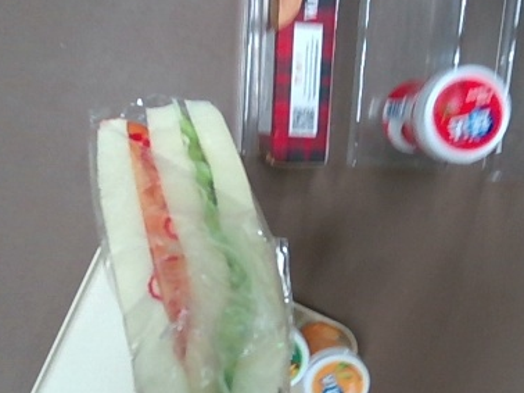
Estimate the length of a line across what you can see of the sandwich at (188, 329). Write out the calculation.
True span ≈ 4.4 cm
Endpoints: (128, 338), (287, 316)
Span in pixels = √((287 − 128)² + (338 − 316)²) = 161 px
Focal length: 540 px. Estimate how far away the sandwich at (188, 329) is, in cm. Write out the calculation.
Distance = focal length × true span ÷ span in pixels = 540 × 4.4 ÷ 161 = 14.8 cm
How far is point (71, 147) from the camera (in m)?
0.465
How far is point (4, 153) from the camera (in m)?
0.462
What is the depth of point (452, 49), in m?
0.465
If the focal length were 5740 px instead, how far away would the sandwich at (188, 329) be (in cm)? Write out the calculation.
Distance = focal length × true span ÷ span in pixels = 5740 × 4.4 ÷ 161 = 156.9 cm
